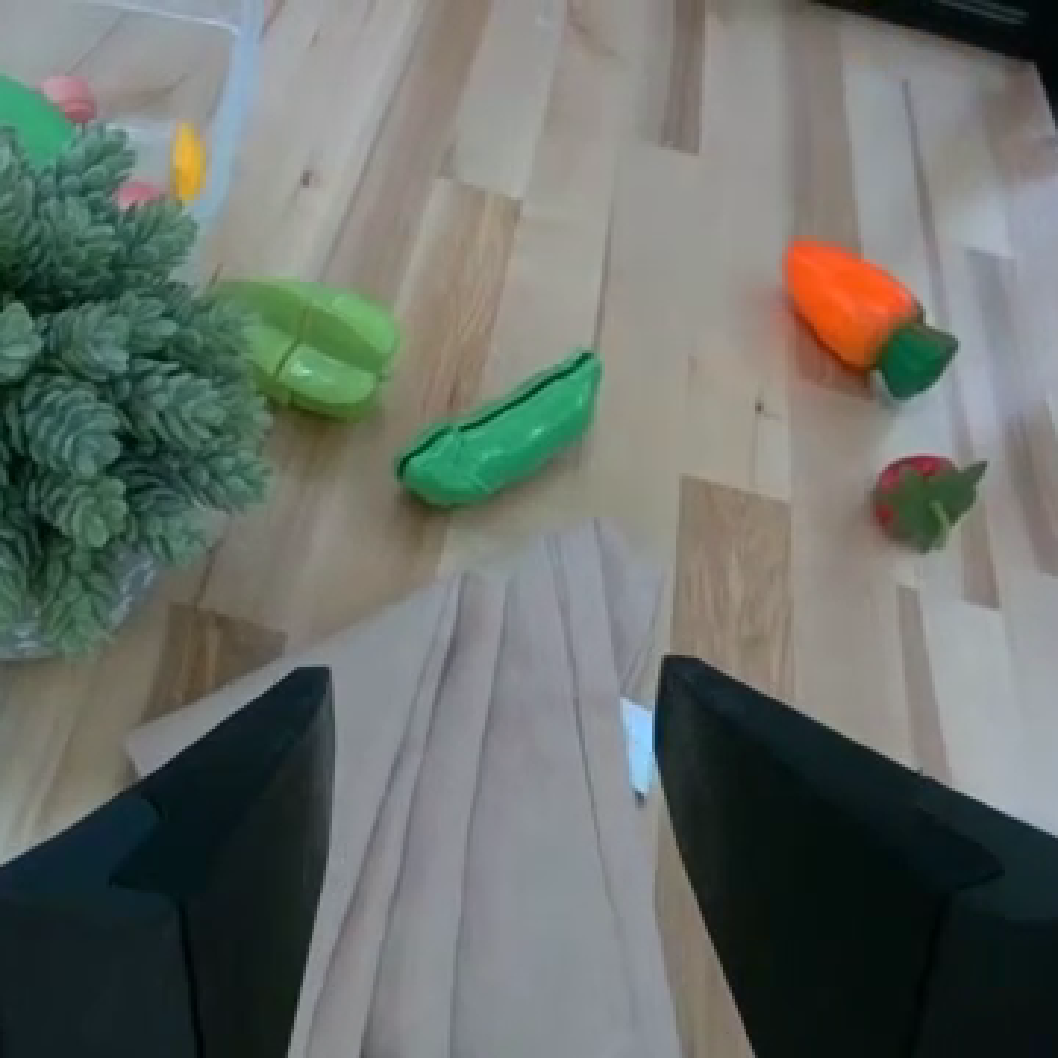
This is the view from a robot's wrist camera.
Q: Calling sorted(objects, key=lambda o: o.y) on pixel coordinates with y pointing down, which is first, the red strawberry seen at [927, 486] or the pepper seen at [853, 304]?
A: the pepper
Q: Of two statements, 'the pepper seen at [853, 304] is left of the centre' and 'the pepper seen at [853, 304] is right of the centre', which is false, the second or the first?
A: the first
